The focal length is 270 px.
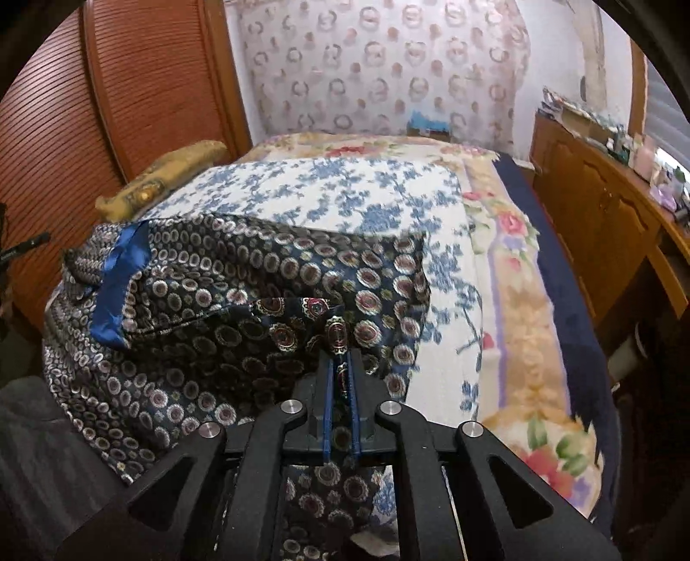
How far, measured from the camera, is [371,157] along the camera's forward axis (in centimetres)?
113.8

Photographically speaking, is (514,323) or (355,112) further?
(355,112)

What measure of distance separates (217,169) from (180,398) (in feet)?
1.67

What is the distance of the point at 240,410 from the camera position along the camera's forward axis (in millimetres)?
154

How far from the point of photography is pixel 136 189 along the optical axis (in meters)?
0.40

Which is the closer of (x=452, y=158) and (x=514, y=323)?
(x=514, y=323)

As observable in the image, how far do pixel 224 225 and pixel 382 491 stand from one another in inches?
10.08

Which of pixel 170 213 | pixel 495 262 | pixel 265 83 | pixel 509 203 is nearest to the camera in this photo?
pixel 170 213

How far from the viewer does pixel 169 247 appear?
269mm

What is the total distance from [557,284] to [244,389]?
72.5cm

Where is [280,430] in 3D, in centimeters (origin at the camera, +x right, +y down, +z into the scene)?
(-1.6, 4.1, 6.7)

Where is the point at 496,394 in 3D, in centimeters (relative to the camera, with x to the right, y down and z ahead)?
(27.1, 18.4, 37.0)

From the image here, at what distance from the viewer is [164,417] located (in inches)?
5.58

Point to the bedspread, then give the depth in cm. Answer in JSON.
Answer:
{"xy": [345, 194], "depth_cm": 34.4}

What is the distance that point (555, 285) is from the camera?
0.52 meters

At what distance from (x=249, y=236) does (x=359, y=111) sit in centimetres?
205.5

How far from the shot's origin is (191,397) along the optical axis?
15.6 centimetres

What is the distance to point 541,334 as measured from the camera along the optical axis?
0.43 meters
